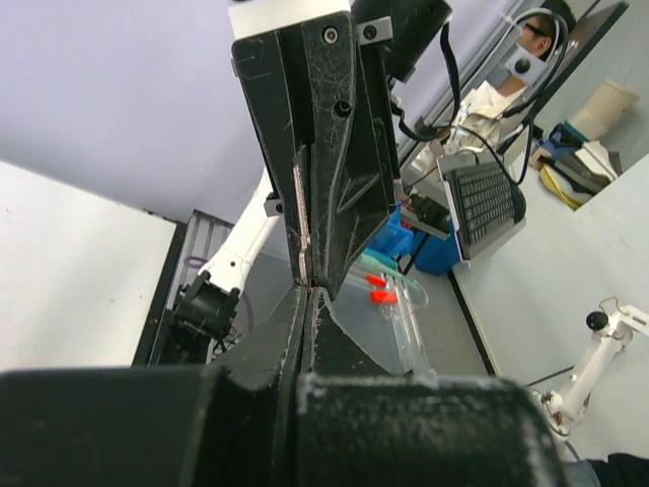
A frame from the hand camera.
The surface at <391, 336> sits 919 millimetres from the camera.
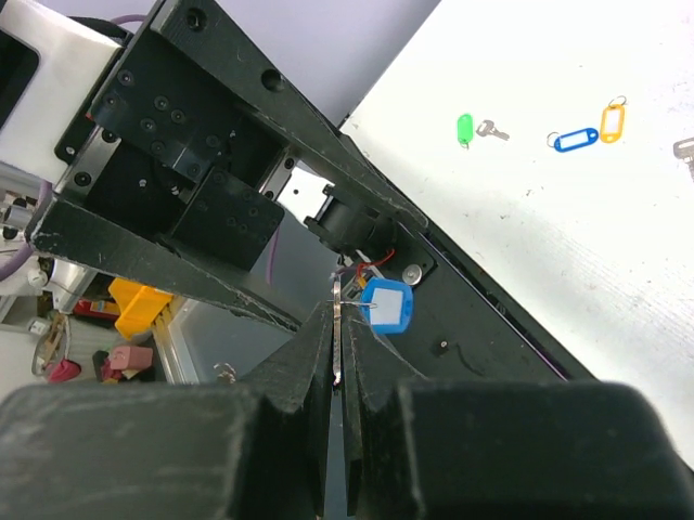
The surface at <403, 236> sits 621 millimetres from the camera.
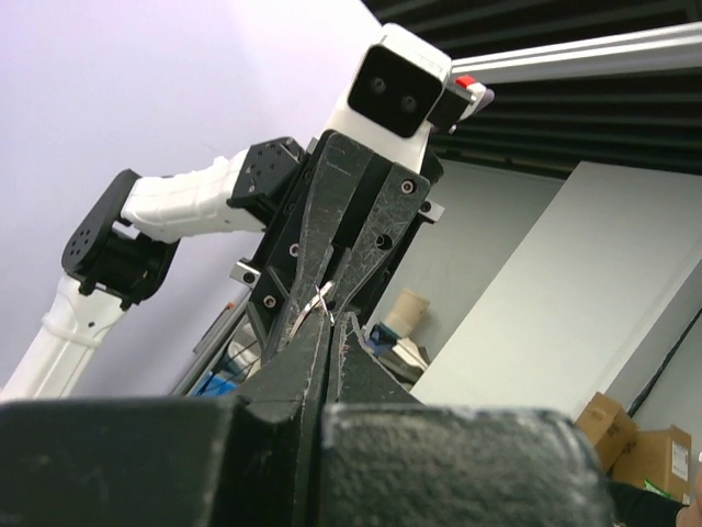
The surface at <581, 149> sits 2536 millimetres from the camera.
